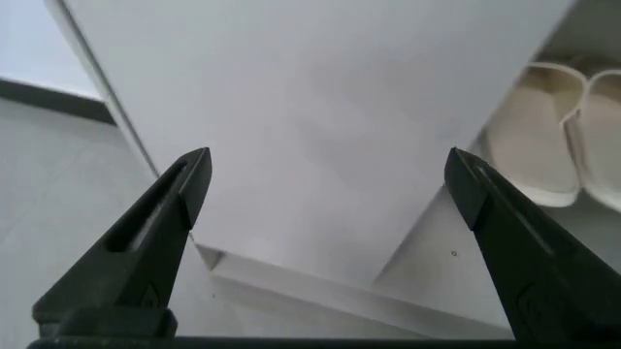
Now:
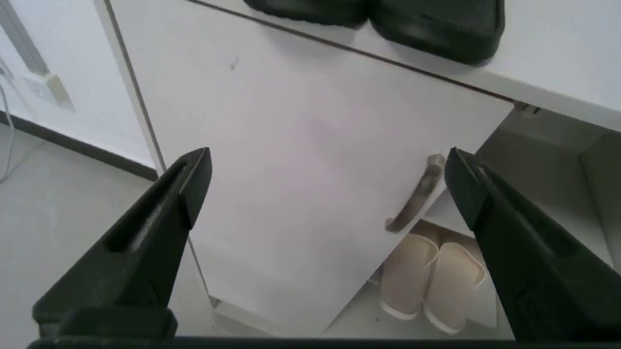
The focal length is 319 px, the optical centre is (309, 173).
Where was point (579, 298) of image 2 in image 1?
on the gripper
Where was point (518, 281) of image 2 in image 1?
on the gripper
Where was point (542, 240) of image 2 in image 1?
on the gripper
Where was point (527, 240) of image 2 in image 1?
on the gripper
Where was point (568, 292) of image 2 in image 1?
on the gripper
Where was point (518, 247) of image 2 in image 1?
on the gripper
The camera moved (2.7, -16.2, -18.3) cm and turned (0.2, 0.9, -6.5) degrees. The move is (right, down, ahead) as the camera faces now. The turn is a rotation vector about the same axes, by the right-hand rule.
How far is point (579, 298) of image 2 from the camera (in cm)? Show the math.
In image 1: it moves with the camera, so can't triangulate
Depth by eye: about 6.5 cm
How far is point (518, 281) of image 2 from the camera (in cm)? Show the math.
In image 1: it moves with the camera, so can't triangulate
Depth by eye: about 8.3 cm
